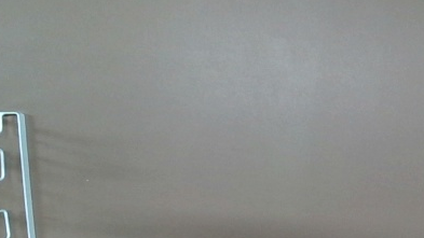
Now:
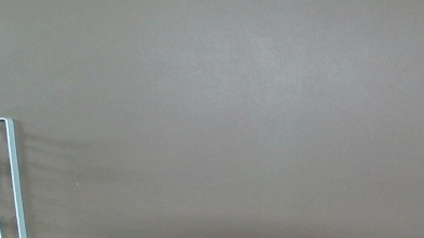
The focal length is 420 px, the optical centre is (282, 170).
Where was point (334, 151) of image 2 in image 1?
[346, 154]
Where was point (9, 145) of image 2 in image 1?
[20, 140]
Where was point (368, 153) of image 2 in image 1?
[379, 157]
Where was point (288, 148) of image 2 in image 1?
[299, 150]
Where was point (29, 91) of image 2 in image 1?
[42, 86]
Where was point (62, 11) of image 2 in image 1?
[76, 7]
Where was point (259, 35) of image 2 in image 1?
[273, 36]
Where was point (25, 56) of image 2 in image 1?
[38, 51]
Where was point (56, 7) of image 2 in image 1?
[71, 2]
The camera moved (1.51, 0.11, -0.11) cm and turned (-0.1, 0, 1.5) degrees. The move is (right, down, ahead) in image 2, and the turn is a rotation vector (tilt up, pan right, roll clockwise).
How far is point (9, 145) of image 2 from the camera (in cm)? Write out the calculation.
In image 1: (20, 140)
Lens distortion: small
Corrected for the turn = (20, 140) rotated by (0.1, 0, -1.5) degrees = (19, 146)
Parallax in x = 19 − 9 = 10 px
Pixels from centre = 19 − 282 = -263 px
Depth = (focal length × move right − pixels from centre × move ahead) / parallax = (420 × 1.51 − (-263) × (-0.11)) / 10 = (634.2 − 28.93) / 10 = 605.27 / 10 = 60.5 cm
